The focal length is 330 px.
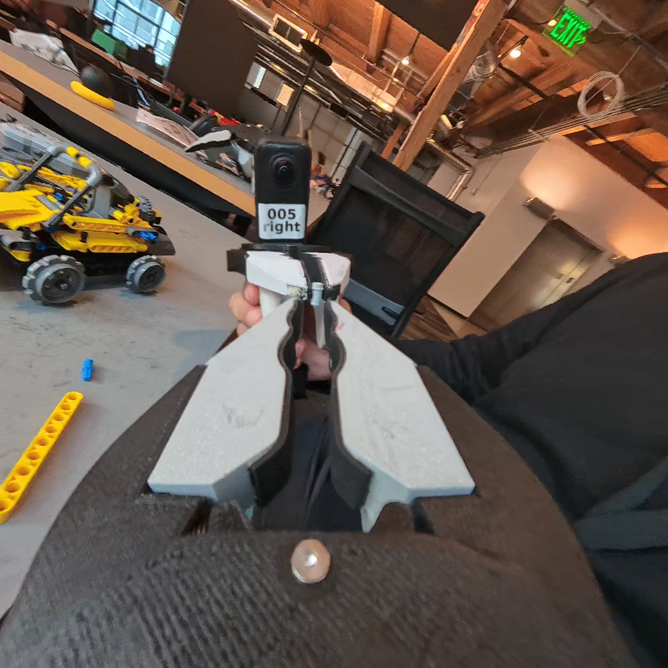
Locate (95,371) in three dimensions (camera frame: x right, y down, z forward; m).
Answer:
(-0.159, 0.026, 0.206)

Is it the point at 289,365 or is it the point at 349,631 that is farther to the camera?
the point at 289,365

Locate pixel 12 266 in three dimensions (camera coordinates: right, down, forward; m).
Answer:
(-0.257, -0.053, 0.243)

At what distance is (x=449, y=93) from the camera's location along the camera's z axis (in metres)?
3.352

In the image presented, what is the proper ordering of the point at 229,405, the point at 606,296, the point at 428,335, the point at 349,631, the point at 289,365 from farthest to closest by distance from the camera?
1. the point at 428,335
2. the point at 606,296
3. the point at 289,365
4. the point at 229,405
5. the point at 349,631

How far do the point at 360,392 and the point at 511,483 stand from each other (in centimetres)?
3.7

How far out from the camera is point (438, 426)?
7.8 cm

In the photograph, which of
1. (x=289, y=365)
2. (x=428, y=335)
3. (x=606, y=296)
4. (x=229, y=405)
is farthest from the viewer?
(x=428, y=335)

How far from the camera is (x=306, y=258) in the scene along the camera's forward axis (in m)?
0.184

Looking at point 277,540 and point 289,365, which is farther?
point 289,365

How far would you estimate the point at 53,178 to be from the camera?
1.339 ft

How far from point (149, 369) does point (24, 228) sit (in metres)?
0.129

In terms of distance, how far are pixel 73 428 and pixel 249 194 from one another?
1.916 feet

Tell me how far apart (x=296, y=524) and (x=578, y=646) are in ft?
0.978

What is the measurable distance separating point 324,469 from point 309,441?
0.144 feet

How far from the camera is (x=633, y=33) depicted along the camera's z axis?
3097mm

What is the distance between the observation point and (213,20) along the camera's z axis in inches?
42.81

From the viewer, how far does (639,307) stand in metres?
0.287

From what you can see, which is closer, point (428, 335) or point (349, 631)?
point (349, 631)

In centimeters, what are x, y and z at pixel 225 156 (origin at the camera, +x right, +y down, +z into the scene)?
(-25.2, -40.6, 73.1)

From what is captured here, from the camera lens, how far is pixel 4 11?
2844mm

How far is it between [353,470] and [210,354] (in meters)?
0.246

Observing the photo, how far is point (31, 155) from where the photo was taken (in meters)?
0.414
